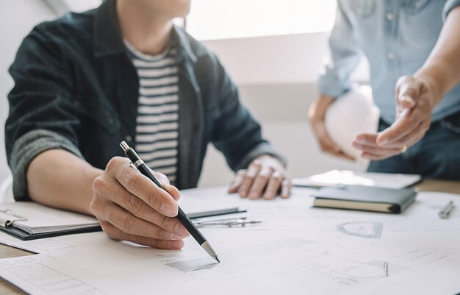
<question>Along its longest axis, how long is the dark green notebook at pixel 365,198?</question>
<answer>It measures roughly 0.186 metres.</answer>
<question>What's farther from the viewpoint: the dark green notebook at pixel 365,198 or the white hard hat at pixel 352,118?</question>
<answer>I'd go with the white hard hat.</answer>
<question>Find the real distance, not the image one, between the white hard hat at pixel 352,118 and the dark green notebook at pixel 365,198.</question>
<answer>Looks like 0.629 metres.</answer>
